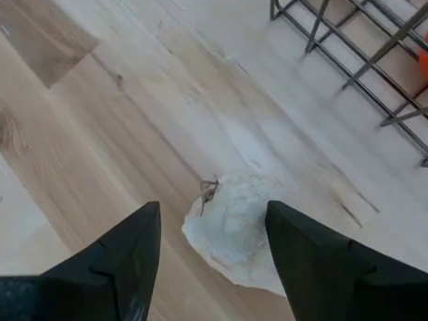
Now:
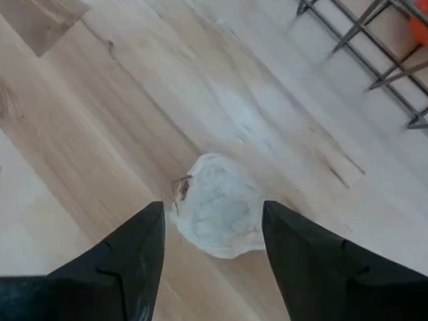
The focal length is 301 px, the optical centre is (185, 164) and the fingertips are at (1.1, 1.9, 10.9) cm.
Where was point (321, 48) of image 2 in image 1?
[330, 85]
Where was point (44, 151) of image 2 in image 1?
[47, 182]
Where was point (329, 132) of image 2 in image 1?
[340, 169]
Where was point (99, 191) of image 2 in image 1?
[100, 223]
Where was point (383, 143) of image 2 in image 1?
[396, 181]
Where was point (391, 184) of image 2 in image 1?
[407, 224]
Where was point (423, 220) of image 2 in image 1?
out of view
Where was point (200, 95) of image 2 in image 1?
[208, 128]
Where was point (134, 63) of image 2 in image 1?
[142, 96]
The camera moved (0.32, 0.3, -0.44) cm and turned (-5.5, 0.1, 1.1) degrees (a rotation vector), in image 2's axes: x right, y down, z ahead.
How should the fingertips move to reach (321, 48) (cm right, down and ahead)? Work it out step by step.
Same point in image 1: (330, 85)
Lens distortion: small
With the camera's turn undone = (330, 85) rotated by (5.5, -0.1, -1.1) degrees = (332, 50)
Parallax in x = 332 - 321 = 11 px
Pixels from centre = 332 - 185 = 147 px
Depth = (focal length * move right - pixels from centre * move ahead) / parallax = (301 * 0.32 - 147 * (-0.44)) / 11 = (96.32 - (-64.68)) / 11 = 161 / 11 = 14.6 cm
Right of the camera = (x - centre x) * depth / focal length = (321 - 185) * 14.6 / 301 = 6.6 cm
Down from the camera = (y - centre y) * depth / focal length = (48 - 164) * 14.6 / 301 = -5.6 cm
From the fingertips = (right, down, depth) - fingertips = (6.6, -5.6, 14.6) - (1.1, 1.9, 10.9) = (5.5, -7.5, 3.7) cm
If I closed now, would that point be between the fingertips? no
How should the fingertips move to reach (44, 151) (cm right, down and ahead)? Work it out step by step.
Same point in image 1: (47, 182)
Lens distortion: small
With the camera's turn undone = (47, 182) rotated by (5.5, -0.1, -1.1) degrees = (47, 156)
Parallax in y = 156 - 151 = 5 px, too small to triangulate
Depth ~ 17.0 cm
Right of the camera = (x - centre x) * depth / focal length = (44 - 185) * 17.0 / 301 = -8.0 cm
Down from the camera = (y - centre y) * depth / focal length = (151 - 164) * 17.0 / 301 = -0.7 cm
From the fingertips = (right, down, depth) - fingertips = (-8.0, -0.7, 17.0) - (1.1, 1.9, 10.9) = (-9.1, -2.6, 6.1) cm
If I closed now, would that point be between the fingertips? no
